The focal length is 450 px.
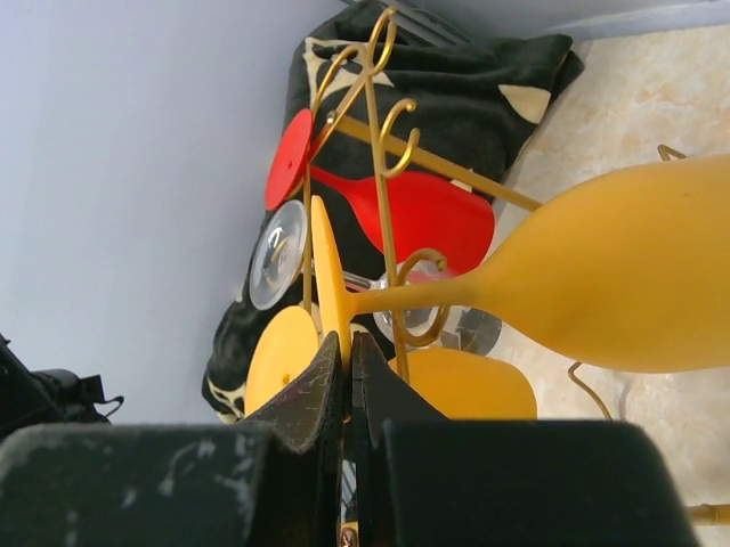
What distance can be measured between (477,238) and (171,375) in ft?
2.16

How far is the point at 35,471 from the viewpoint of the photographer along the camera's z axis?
3.2cm

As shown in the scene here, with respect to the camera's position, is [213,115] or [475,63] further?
[213,115]

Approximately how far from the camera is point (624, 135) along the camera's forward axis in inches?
18.46

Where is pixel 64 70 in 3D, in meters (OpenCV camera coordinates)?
(-0.396, -0.273, 0.583)

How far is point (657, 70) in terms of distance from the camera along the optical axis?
452 mm

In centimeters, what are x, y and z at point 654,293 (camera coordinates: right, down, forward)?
(8.3, 0.5, 12.7)

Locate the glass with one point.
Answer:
(616, 285)

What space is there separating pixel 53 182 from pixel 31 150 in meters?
0.05

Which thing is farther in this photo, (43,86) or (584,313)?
(43,86)

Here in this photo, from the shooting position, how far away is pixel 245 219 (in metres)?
0.74

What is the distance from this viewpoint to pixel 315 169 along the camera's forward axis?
33.2 cm

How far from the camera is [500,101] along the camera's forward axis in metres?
0.55

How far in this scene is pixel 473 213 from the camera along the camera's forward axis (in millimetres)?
354

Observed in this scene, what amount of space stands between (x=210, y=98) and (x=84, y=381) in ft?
1.42

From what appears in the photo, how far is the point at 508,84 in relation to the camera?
539mm

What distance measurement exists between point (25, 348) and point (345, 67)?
646mm

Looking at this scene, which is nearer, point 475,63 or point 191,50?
point 475,63
